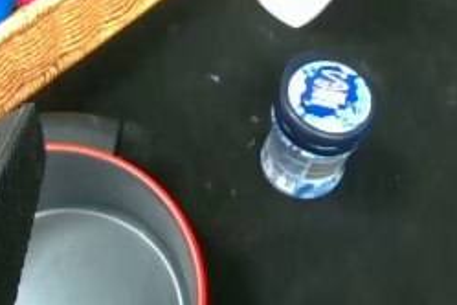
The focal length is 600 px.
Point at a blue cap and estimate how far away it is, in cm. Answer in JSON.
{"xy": [325, 94], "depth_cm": 28.4}
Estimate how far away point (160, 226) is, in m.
0.309
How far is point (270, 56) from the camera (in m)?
0.386
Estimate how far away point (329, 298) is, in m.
0.318
